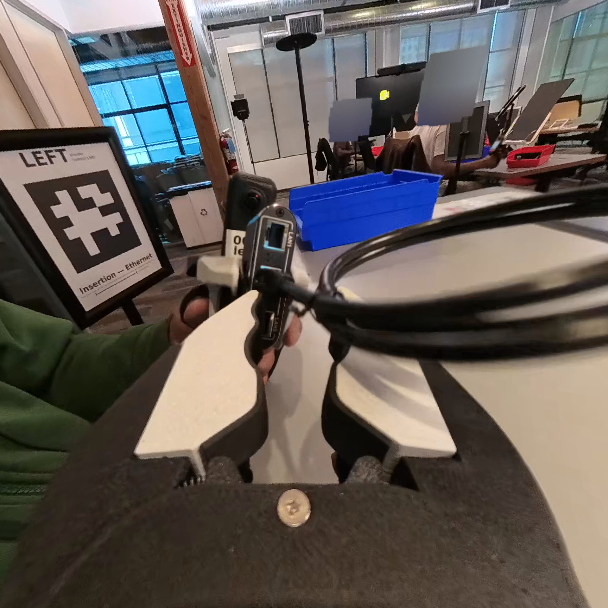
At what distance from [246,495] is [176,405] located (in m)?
0.03

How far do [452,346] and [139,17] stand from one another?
4.79 m

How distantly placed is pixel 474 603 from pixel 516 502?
2.2cm

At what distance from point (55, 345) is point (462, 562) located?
0.47 m

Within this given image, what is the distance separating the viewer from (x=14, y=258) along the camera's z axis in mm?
1864

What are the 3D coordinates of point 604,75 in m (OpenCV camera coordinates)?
(5.033, -3.828, 4.958)

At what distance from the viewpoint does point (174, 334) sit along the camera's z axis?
0.26 metres

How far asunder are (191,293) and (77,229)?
456mm

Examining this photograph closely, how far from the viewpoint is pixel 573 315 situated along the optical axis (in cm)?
5.7

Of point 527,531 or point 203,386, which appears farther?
point 203,386

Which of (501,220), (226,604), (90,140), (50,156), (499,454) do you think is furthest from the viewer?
(90,140)

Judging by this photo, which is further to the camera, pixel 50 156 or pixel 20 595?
pixel 50 156

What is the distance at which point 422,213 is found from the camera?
0.60 m

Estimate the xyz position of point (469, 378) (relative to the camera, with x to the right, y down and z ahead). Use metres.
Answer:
(0.149, 0.068, 0.257)

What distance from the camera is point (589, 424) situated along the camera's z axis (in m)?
0.21

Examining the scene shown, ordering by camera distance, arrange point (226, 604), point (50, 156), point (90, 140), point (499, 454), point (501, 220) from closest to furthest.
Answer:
point (226, 604) < point (499, 454) < point (501, 220) < point (50, 156) < point (90, 140)

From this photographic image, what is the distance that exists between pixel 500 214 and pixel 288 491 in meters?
0.12

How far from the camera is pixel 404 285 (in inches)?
16.59

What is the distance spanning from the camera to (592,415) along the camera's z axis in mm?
212

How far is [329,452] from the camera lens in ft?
0.70

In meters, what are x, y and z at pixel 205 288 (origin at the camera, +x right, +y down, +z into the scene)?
(-0.071, -0.011, 0.204)

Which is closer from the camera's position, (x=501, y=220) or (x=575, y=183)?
(x=501, y=220)

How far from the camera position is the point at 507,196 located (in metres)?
0.74
